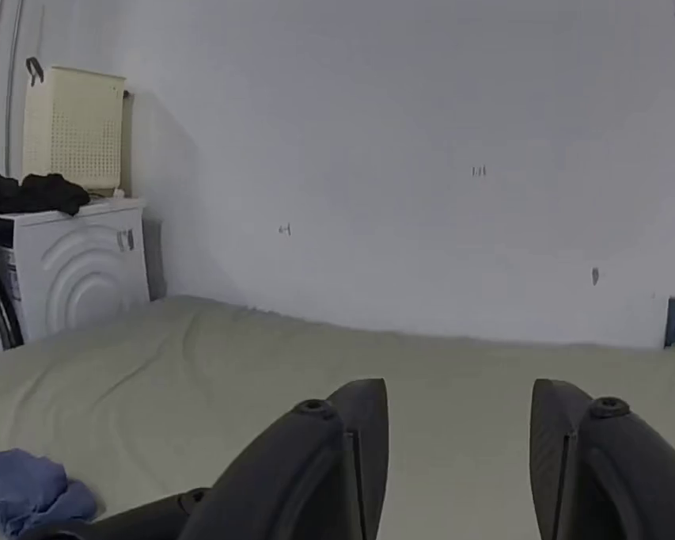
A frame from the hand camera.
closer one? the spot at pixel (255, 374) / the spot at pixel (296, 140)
The spot at pixel (255, 374).
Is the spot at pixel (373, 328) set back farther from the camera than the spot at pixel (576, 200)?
Yes.
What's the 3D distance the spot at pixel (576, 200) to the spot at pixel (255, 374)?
0.94 m.
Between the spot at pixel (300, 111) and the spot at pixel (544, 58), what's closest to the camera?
The spot at pixel (544, 58).
